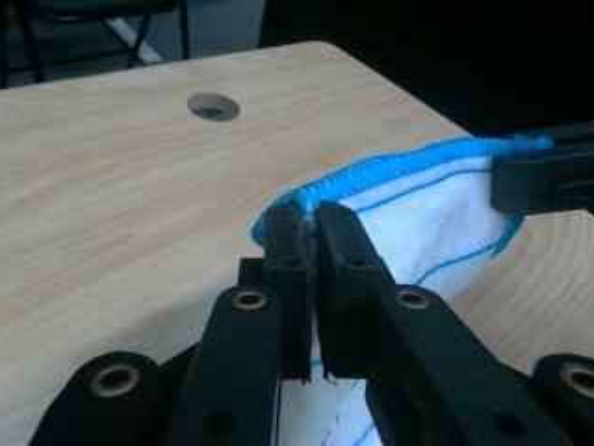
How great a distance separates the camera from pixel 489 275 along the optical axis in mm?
316

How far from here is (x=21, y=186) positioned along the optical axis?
0.838ft

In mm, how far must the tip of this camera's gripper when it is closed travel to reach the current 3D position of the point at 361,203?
27

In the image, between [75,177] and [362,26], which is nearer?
[75,177]

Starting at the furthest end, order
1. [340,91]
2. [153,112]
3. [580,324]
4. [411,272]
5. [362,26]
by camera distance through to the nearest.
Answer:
[362,26], [340,91], [153,112], [580,324], [411,272]

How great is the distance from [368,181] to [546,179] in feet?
0.23

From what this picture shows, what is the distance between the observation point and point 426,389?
56mm

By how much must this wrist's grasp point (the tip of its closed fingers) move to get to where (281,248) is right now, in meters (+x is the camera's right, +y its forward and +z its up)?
(-0.005, -0.026, 0.002)

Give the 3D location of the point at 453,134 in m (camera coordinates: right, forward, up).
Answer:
(0.174, 0.461, 0.098)

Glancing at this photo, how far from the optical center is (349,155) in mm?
380

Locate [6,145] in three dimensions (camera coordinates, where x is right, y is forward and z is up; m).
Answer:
(-0.211, 0.276, 0.056)

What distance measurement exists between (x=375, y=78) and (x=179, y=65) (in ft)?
0.79

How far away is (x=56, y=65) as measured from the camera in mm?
1333

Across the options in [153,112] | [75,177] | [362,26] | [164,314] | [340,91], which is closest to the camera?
[164,314]

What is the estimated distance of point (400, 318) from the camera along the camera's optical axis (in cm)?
6.9

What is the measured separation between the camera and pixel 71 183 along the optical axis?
269 millimetres

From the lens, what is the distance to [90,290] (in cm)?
21.9

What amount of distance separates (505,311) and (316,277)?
0.25 metres

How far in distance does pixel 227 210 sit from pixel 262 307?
8.84 inches

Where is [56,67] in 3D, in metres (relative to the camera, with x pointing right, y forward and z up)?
(-0.846, 1.354, 0.546)

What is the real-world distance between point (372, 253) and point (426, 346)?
26 mm

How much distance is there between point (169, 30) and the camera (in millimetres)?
1730

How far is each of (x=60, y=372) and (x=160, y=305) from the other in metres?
0.06

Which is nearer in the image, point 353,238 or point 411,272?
point 353,238

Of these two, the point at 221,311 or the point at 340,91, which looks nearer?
the point at 221,311

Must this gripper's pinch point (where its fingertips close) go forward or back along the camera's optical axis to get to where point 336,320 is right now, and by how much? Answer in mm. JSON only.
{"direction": "back", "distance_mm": 33}

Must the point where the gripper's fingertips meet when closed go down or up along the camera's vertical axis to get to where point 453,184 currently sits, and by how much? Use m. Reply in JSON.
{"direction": "up", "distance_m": 0.021}
